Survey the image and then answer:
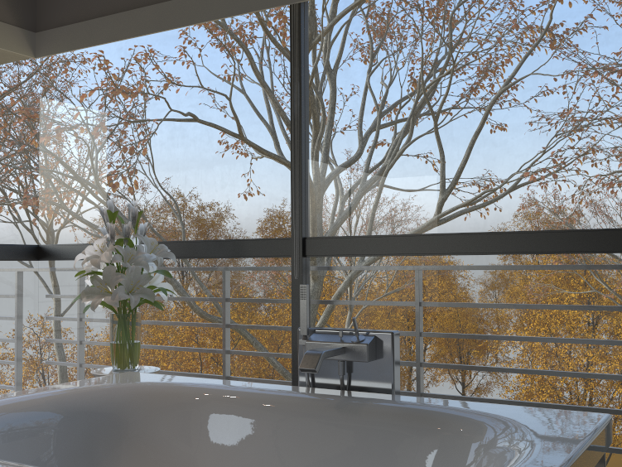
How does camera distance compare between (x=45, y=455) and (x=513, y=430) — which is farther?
(x=45, y=455)

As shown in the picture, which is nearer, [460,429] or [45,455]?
[460,429]

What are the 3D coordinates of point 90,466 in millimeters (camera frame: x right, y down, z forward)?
(-777, 823, 2611)

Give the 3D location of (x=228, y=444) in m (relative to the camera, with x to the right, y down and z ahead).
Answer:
(-0.29, 0.74, 2.59)

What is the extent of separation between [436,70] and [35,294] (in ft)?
47.1

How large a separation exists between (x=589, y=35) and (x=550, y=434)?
340 cm

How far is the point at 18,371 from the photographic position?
28.7 feet

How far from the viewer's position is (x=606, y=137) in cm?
438

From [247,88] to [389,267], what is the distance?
198 centimetres

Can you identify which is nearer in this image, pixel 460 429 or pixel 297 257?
pixel 460 429

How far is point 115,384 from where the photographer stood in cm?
282

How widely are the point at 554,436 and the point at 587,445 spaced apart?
0.09 meters

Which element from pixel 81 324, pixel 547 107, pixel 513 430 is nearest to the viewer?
pixel 513 430

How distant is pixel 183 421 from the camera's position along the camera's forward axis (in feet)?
8.90

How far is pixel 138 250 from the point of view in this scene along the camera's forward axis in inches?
128

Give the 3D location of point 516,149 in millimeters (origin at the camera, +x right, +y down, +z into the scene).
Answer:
(1308, -535, 4645)

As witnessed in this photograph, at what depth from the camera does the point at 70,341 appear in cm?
877

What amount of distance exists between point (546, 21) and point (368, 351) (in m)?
3.08

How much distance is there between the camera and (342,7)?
17.9 feet

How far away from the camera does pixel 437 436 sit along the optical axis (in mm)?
2218

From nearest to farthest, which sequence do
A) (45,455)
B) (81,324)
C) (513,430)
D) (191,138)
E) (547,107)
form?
(513,430)
(45,455)
(547,107)
(191,138)
(81,324)

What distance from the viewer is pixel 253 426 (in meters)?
2.57

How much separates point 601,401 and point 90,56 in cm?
4596
